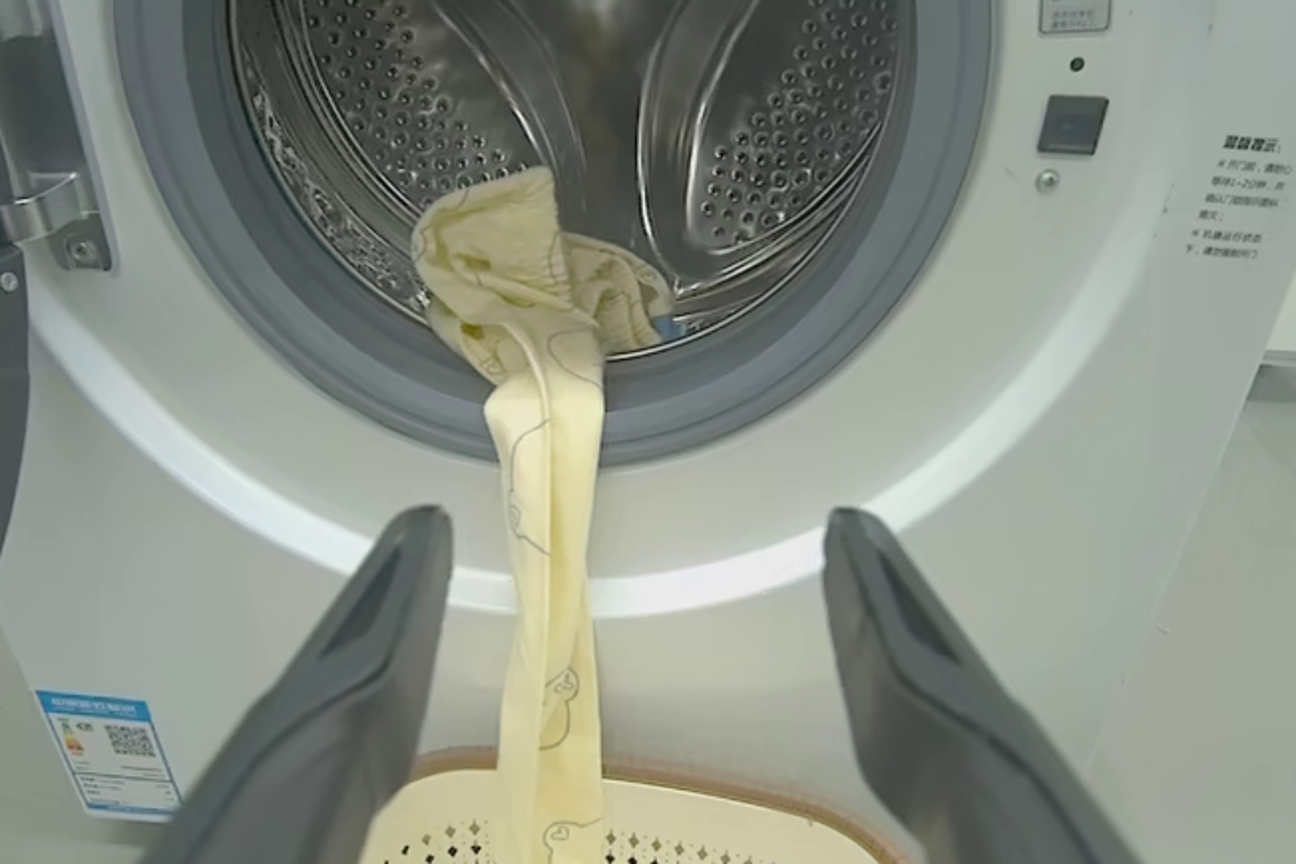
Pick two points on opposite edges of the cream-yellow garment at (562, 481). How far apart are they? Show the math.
True size: about 35.6 cm
Edge pixels: (529, 169), (602, 846)
Apparent size = sqrt((602 - 529)^2 + (846 - 169)^2) = 681 px
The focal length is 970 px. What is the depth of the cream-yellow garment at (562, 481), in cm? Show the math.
Depth = focal length * true size / apparent size = 970 * 35.6 / 681 = 50.7 cm
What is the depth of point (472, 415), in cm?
44.5
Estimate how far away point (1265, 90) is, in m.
0.330
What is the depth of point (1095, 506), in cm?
42.4
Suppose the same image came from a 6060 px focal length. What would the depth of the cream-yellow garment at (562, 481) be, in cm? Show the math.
Depth = focal length * true size / apparent size = 6060 * 35.6 / 681 = 316.8 cm
